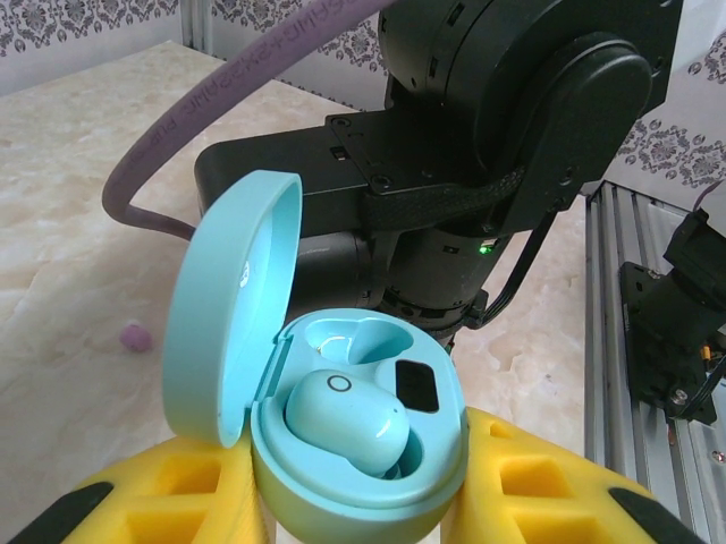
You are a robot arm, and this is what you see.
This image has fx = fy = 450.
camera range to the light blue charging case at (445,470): 0.07 m
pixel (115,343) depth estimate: 0.32 m
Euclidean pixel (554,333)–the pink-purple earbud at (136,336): 0.36 m
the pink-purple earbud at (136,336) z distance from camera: 0.32 m
